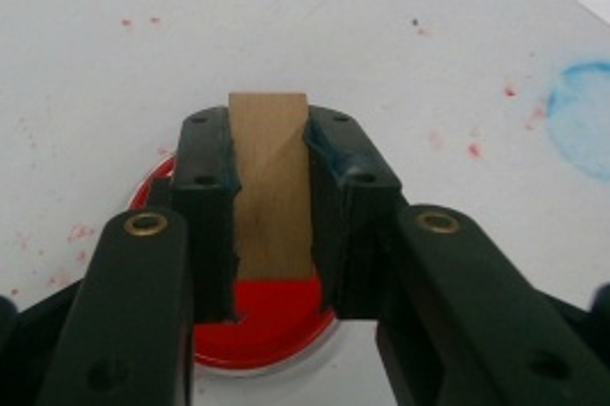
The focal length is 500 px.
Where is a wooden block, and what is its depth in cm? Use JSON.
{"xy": [268, 115], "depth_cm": 10.6}
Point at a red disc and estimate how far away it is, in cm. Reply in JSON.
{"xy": [282, 325], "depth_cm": 15.2}
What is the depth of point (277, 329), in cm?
15.2
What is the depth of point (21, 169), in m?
0.186
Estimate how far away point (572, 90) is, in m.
0.189
